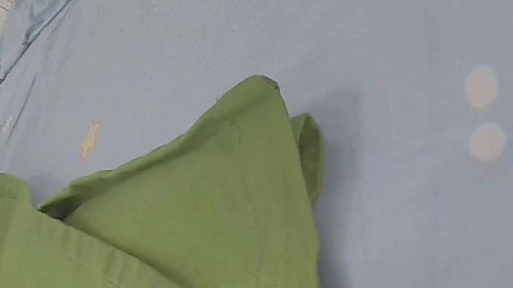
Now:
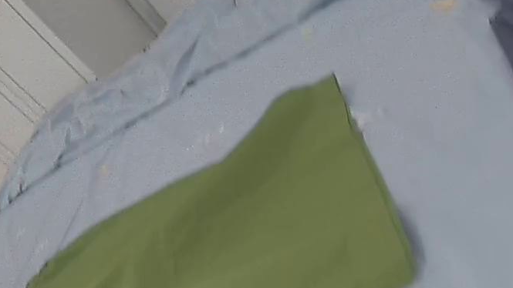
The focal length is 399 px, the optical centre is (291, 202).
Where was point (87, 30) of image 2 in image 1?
out of view
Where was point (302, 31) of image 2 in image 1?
out of view
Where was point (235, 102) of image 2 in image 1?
out of view
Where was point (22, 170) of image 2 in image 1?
out of view
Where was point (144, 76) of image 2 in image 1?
out of view
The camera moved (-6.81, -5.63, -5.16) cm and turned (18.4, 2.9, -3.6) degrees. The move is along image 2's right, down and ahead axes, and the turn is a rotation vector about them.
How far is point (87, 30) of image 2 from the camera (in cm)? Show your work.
Same point in image 1: out of view, so can't triangulate
Depth by eye ~ 135.5 cm
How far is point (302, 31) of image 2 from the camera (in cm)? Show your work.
Same point in image 1: out of view, so can't triangulate
Depth by eye ~ 58.0 cm
